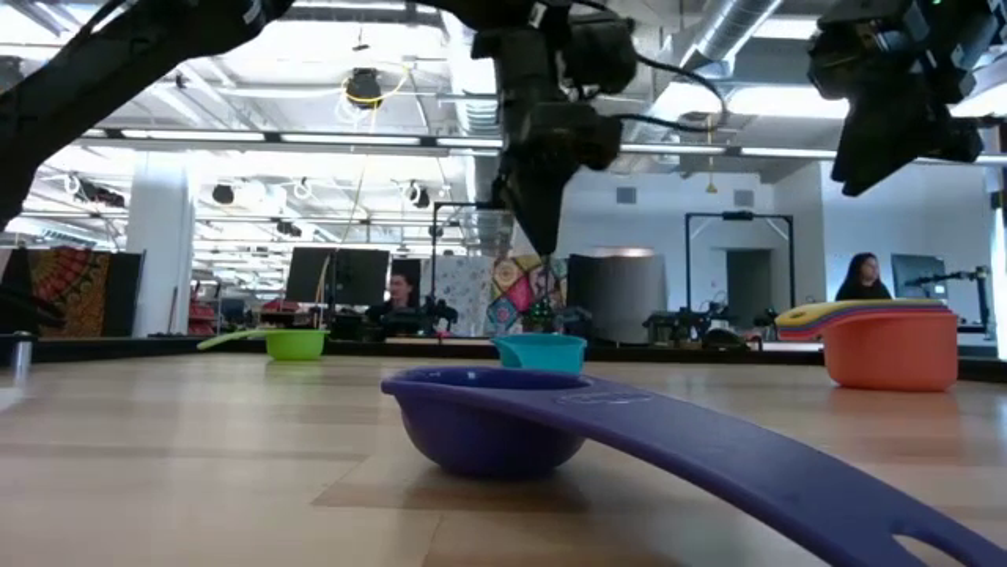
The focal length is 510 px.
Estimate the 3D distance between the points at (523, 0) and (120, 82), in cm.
34.0
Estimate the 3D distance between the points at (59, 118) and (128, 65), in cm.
6.5
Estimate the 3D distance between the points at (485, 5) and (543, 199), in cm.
19.1
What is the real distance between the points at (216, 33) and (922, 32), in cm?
52.2
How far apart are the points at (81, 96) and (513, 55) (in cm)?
34.4
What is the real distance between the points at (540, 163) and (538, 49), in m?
0.116
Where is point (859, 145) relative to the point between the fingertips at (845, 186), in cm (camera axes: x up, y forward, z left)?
2.6, -2.0, 0.3
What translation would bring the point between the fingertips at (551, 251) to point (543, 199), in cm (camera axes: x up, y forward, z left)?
4.5, -1.1, 0.8
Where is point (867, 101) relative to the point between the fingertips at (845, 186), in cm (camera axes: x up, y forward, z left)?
6.0, -1.6, -0.5
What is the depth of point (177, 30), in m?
0.406
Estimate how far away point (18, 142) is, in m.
0.379
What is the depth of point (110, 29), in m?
0.397
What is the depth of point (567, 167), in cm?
44.1
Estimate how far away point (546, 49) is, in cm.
47.5
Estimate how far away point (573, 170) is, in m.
0.449
